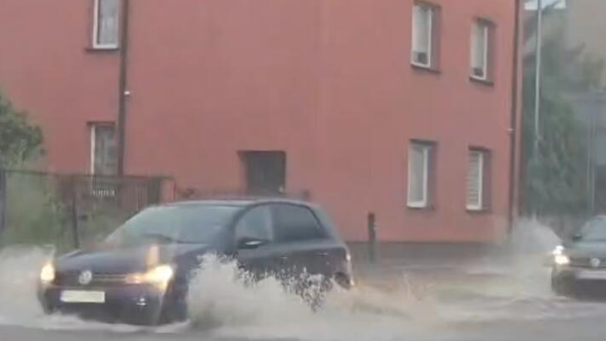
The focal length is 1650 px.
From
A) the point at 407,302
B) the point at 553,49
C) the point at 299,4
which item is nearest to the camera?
the point at 553,49

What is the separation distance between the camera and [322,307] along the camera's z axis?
17606 mm

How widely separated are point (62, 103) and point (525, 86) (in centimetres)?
1104

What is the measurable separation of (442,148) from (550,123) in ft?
45.3

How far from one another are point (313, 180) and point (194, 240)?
12576mm

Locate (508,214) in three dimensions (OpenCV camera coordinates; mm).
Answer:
(3948, 839, 31571)

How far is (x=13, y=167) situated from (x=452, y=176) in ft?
30.2

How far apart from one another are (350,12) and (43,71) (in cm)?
629

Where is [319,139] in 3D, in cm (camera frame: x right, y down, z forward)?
(28, -54, 2902)

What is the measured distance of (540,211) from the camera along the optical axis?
78.9 ft

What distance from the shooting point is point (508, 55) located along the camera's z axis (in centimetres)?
3018

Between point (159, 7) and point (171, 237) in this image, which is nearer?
point (171, 237)

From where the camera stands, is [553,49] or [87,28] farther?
[87,28]

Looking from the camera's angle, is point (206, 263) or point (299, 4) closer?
point (206, 263)

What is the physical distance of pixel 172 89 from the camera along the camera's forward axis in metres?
30.0

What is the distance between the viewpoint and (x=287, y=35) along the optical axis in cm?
2916

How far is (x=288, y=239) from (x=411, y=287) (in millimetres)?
5775

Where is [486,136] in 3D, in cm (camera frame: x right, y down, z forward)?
(366, -67, 3283)

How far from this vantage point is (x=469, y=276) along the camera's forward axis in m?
26.2

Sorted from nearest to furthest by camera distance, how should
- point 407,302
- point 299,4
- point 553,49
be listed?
point 553,49 < point 407,302 < point 299,4

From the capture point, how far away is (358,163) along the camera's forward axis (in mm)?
29856

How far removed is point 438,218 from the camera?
31571mm

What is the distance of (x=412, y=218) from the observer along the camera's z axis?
30.9 meters
